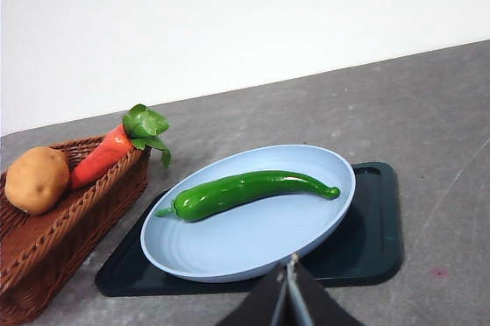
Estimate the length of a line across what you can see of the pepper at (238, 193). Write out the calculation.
Actual size ≈ 14.4 cm
Opposite edges: (171, 204), (318, 181)
Size in pixels = √((318 − 171)² + (204 − 181)²) = 149 px
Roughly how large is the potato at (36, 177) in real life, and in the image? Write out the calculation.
Actual size ≈ 7.8 cm
Opposite edges: (20, 209), (52, 149)
Size in pixels = √((52 − 20)² + (209 − 149)²) = 68 px
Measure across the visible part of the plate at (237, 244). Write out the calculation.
Actual size ≈ 19.0 cm
Opposite edges: (149, 259), (351, 167)
Size in pixels = √((351 − 149)² + (259 − 167)²) = 222 px
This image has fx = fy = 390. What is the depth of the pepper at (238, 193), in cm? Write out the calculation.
Distance from the camera = focal length × actual size ÷ size in pixels = 390 × 14.4 ÷ 149 = 37.7 cm
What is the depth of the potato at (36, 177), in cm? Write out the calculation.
Distance from the camera = focal length × actual size ÷ size in pixels = 390 × 7.8 ÷ 68 = 44.7 cm
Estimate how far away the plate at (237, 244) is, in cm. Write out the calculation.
Distance from the camera = focal length × actual size ÷ size in pixels = 390 × 19.0 ÷ 222 = 33.4 cm
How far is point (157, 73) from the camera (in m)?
0.77
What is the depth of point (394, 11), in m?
0.65
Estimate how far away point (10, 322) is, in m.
0.33
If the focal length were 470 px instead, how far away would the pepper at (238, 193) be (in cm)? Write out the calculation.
Distance from the camera = focal length × actual size ÷ size in pixels = 470 × 14.4 ÷ 149 = 45.4 cm
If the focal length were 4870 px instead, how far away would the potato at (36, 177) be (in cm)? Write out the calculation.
Distance from the camera = focal length × actual size ÷ size in pixels = 4870 × 7.8 ÷ 68 = 558.6 cm
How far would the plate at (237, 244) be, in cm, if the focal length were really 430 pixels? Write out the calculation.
Distance from the camera = focal length × actual size ÷ size in pixels = 430 × 19.0 ÷ 222 = 36.8 cm
